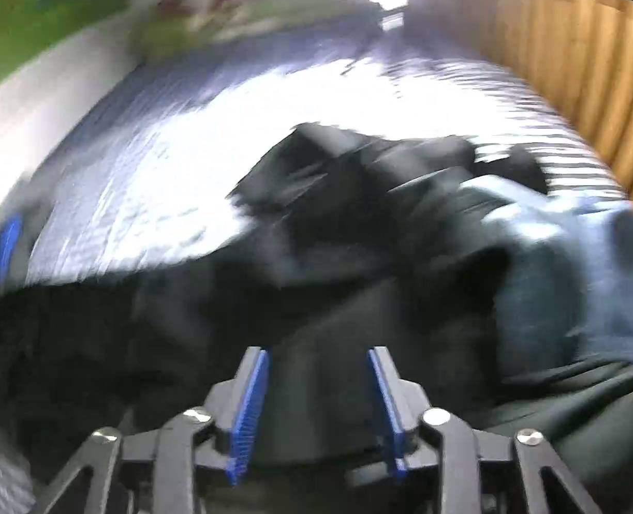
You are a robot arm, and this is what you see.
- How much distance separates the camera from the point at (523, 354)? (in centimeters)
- 13.8 cm
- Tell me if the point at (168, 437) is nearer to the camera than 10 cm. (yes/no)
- Yes
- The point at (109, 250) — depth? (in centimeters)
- 34.9 cm
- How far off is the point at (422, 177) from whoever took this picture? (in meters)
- 0.201 m
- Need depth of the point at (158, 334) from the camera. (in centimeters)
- 25.7 cm
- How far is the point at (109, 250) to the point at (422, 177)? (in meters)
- 0.370 m
